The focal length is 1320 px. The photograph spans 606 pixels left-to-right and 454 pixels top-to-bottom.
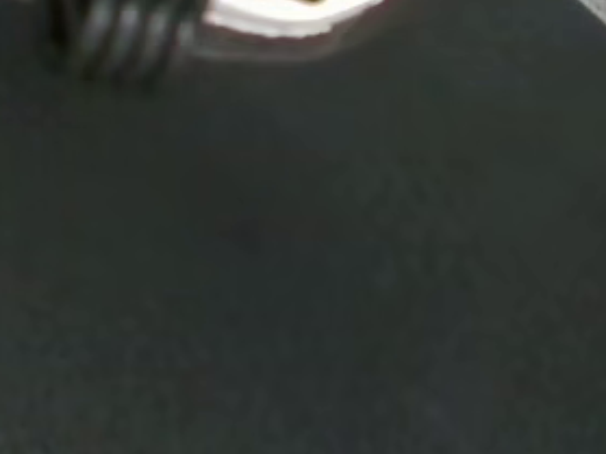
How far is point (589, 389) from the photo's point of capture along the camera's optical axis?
0.974 ft

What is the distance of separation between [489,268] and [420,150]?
31 mm

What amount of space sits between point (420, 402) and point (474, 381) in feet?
0.044

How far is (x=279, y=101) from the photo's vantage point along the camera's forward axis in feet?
0.861

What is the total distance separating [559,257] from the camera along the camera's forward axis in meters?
0.291

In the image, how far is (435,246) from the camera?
27.9 cm

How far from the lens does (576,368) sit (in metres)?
0.295

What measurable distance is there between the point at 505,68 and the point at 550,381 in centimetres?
7.0

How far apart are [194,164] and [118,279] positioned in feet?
0.086

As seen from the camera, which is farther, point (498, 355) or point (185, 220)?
point (498, 355)

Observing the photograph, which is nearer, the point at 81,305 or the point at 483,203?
the point at 81,305

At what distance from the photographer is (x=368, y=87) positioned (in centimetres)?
26.9

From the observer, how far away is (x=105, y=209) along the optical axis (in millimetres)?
252

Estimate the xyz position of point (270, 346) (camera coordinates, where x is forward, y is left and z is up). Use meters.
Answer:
(0.267, 0.006, -0.024)

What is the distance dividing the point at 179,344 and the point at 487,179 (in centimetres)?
7.4

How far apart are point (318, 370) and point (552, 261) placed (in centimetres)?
5.9

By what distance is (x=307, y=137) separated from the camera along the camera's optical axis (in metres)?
0.266

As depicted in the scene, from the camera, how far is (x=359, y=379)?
0.903ft

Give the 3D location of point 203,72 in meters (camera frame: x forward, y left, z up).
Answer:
(0.256, 0.019, 0.030)

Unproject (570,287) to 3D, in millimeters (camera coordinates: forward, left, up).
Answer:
(292, -59, -13)
